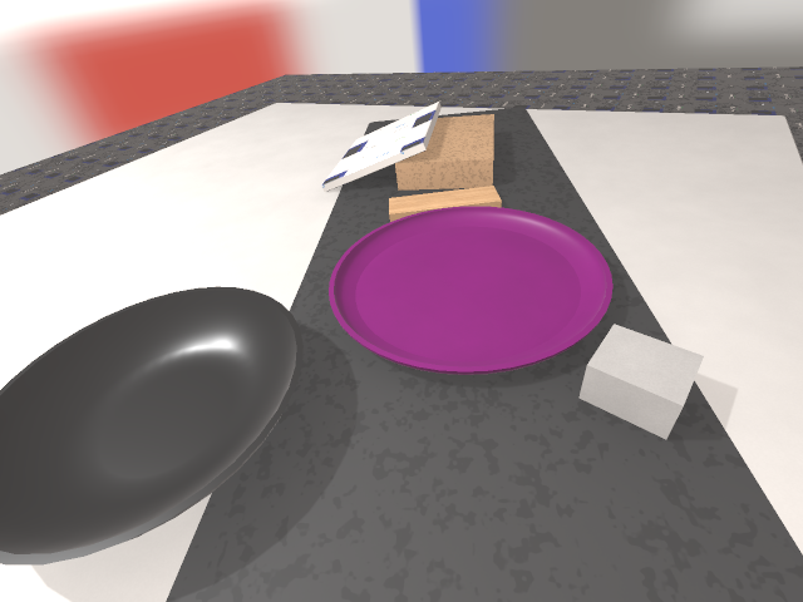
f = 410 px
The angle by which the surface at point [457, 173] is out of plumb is 0 degrees.
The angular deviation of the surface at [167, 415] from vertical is 90 degrees.
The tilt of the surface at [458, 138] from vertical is 90 degrees.
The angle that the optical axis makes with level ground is 38 degrees.
